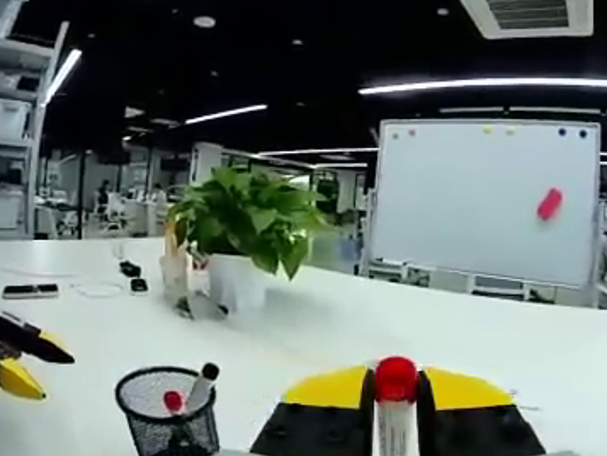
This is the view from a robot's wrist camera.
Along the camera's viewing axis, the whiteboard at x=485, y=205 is 1.22 m out.
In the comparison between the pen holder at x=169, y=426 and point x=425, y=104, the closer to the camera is the pen holder at x=169, y=426.
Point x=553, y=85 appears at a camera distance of 3.22 m.
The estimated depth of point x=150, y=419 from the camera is 0.23 m.
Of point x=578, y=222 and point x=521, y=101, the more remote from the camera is point x=521, y=101.
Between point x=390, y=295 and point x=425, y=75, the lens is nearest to point x=390, y=295.
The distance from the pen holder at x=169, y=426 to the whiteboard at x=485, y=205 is 1.29 m.
